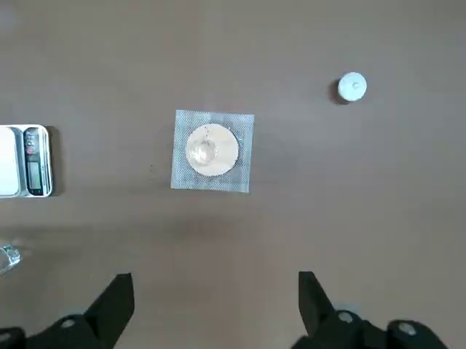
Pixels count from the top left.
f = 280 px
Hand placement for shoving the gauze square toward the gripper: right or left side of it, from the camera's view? Left.
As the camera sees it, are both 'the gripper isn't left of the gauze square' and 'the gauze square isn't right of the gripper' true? Yes.
